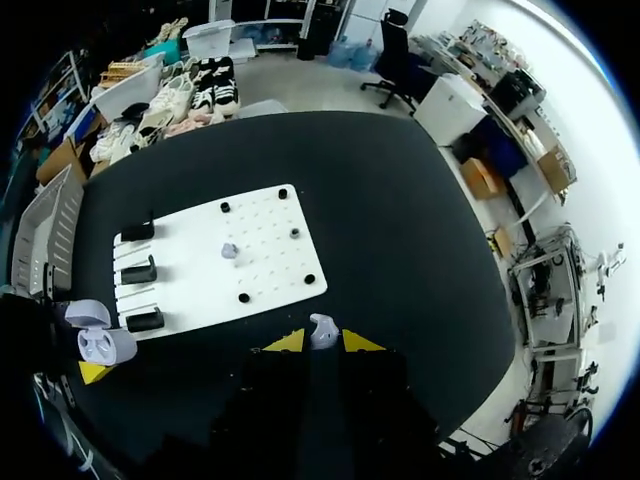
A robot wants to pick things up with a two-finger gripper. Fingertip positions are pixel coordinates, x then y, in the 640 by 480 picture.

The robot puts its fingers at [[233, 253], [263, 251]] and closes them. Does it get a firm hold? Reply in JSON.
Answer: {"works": false, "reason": "finger_hits_object"}

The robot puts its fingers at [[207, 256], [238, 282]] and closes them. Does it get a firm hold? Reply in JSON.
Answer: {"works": false, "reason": "slips"}

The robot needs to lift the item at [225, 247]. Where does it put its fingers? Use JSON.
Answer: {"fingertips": [[218, 266], [243, 247]]}

